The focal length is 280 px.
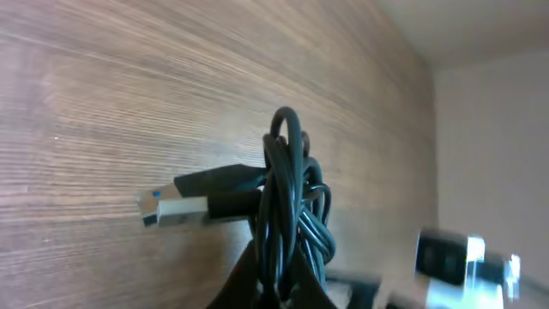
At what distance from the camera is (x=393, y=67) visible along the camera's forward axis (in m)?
0.588

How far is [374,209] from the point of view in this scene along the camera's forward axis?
0.490m

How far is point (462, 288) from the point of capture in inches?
8.17

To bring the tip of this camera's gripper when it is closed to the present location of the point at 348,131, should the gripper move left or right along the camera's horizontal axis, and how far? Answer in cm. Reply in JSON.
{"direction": "right", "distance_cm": 11.6}

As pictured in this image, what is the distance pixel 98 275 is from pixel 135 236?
0.103 feet

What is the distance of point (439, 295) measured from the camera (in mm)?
227

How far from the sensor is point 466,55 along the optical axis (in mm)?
736

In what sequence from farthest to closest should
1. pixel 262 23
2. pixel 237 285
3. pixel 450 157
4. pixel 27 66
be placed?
pixel 450 157 → pixel 262 23 → pixel 27 66 → pixel 237 285

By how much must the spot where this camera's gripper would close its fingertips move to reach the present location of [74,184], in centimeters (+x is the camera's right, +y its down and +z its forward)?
(-12.5, -1.6, 7.7)

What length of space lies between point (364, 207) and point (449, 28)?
0.478 meters

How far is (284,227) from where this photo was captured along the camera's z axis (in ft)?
0.267

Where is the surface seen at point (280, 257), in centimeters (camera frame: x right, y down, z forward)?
(0.1, 2.9, 7.8)

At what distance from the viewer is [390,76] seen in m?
0.577

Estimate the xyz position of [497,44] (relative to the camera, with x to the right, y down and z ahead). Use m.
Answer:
(0.548, -0.274, 0.678)

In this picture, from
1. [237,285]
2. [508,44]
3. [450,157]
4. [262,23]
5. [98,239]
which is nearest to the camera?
[237,285]

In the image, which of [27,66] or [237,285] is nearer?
[237,285]

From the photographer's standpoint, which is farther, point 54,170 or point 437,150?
point 437,150

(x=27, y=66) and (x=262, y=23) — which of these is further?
(x=262, y=23)

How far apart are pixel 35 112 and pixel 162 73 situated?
3.41 inches

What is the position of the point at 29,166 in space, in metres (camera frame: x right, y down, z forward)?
(-0.141, 0.007, 0.158)

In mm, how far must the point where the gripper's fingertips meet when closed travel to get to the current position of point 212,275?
172

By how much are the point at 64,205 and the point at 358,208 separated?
1.270 feet

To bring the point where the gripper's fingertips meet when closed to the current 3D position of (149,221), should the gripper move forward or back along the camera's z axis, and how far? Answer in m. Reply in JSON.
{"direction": "forward", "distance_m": 0.109}

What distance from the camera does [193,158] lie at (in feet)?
0.770

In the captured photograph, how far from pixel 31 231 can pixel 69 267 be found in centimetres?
3.1

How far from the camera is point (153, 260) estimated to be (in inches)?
8.14

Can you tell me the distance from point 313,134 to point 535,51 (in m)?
0.727
